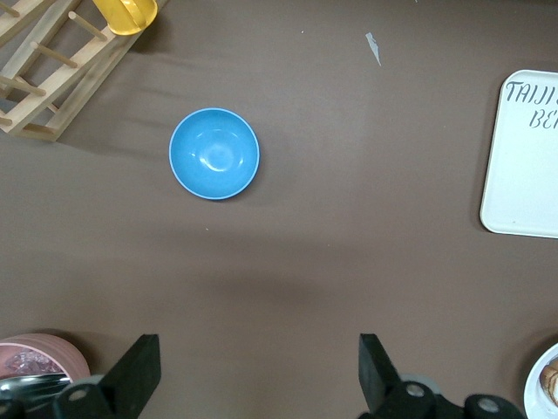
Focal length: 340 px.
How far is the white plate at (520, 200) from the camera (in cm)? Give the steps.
Physical size ≈ 26.8 cm
Opposite edges: (519, 71), (519, 234)
Size in the image = 234 - 71 = 163 px
Distance from the camera = focal length · physical size / size in the image = 340 · 26.8 / 163 = 55.9 cm
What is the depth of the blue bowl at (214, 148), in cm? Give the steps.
Physical size ≈ 13.7 cm
Opposite edges: (214, 108), (214, 199)
Size in the image = 199 - 108 = 91 px
Distance from the camera = focal length · physical size / size in the image = 340 · 13.7 / 91 = 51.2 cm
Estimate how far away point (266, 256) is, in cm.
57.6
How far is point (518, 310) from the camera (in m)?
0.595
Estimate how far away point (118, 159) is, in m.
0.552
